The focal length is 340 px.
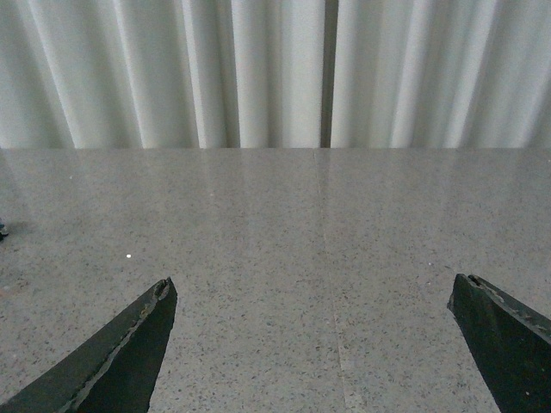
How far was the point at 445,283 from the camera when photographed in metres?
0.34

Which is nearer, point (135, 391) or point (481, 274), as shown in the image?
point (135, 391)

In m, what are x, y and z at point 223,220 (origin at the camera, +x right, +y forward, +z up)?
(-0.067, 0.438, -0.013)

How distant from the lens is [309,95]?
635 millimetres

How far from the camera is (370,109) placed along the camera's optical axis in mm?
671

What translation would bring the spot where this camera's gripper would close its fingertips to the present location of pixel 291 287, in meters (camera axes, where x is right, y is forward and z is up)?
(0.007, 0.232, -0.052)

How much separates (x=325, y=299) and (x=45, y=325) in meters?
0.25

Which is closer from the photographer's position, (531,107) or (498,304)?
(498,304)

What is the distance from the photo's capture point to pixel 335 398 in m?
0.24

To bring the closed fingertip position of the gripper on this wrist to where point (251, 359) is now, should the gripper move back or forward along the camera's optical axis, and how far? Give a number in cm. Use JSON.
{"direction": "forward", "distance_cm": 16.4}

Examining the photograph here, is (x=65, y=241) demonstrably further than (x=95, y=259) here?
Yes

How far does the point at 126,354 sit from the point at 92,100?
2.349 ft

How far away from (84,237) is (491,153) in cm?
68.5

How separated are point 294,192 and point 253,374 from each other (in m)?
0.30

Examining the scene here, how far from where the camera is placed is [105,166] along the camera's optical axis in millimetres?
600

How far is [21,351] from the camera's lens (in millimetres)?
271

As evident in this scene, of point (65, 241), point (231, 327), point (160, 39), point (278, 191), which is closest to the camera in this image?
point (231, 327)

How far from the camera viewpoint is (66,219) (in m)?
0.44

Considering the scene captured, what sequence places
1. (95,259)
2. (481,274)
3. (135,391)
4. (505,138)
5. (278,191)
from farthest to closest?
(505,138)
(278,191)
(95,259)
(481,274)
(135,391)

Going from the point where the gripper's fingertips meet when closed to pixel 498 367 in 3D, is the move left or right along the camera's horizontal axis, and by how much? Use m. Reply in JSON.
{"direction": "right", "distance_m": 0.046}

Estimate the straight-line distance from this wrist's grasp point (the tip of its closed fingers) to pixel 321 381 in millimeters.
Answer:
181

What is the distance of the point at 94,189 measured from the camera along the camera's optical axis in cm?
52.3

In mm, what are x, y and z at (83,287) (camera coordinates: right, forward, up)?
(-189, 333, -76)

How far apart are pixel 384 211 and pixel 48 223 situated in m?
0.44

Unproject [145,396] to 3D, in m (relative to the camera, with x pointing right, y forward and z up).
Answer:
(-0.031, 0.082, -0.045)

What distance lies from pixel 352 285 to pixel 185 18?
515mm

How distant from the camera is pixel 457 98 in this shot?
0.64m
